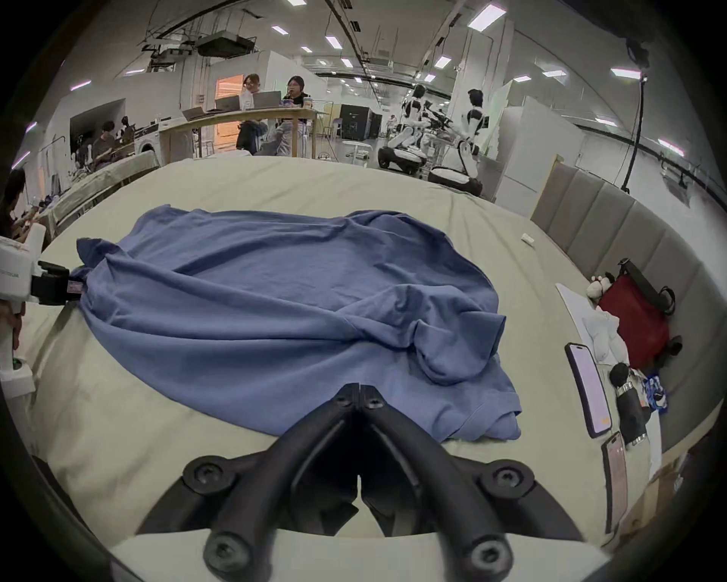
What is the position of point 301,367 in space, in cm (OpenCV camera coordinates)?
(-5.1, 6.3, 16.6)

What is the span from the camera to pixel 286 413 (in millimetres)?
136

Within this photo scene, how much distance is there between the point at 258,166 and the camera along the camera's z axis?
633mm

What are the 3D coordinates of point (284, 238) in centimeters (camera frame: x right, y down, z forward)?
(-11.4, -7.6, 29.0)

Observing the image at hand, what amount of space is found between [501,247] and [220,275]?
0.555m

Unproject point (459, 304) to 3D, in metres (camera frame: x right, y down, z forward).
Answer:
(0.091, 0.012, 0.193)

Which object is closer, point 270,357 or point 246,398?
point 246,398

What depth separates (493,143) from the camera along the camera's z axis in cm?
230.7

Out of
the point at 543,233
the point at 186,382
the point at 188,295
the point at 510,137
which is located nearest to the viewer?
the point at 186,382

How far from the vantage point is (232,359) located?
15.4 centimetres

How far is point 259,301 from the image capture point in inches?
7.65

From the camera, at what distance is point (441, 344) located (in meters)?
0.180

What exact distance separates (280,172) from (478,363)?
711 millimetres

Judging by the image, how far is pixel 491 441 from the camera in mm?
138

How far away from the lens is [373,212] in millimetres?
324

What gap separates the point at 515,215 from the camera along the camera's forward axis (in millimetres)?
776

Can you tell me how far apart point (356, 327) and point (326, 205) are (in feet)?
1.047

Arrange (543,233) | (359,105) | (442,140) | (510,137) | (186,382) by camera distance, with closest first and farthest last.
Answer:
(186,382)
(543,233)
(510,137)
(442,140)
(359,105)

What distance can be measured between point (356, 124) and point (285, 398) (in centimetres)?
781.1

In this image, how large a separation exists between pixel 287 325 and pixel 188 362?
0.328 ft

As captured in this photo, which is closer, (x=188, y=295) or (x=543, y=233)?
(x=188, y=295)

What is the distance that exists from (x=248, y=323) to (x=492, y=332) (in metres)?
0.223

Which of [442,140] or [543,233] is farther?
[442,140]
